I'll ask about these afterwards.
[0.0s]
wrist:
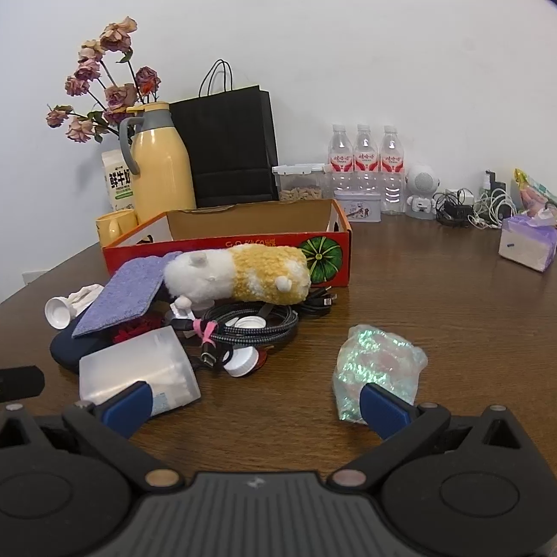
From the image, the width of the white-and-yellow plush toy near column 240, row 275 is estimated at five centimetres.
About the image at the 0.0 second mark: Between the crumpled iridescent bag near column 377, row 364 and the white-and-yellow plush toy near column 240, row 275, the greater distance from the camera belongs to the white-and-yellow plush toy.
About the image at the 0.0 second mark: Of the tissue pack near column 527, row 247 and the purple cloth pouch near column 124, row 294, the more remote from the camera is the tissue pack.
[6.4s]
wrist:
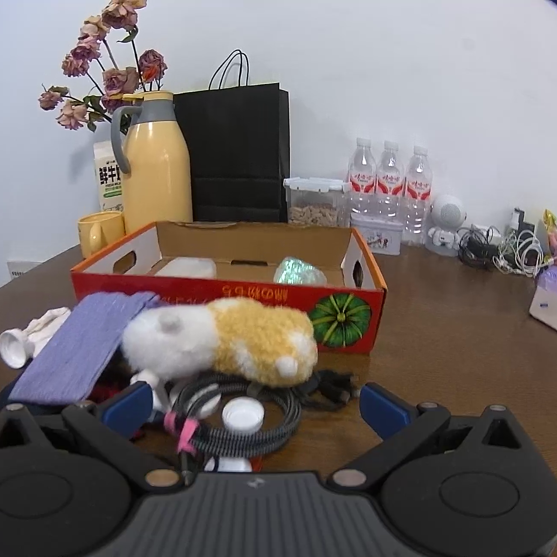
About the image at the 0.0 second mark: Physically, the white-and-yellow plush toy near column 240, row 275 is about thirteen centimetres in length.
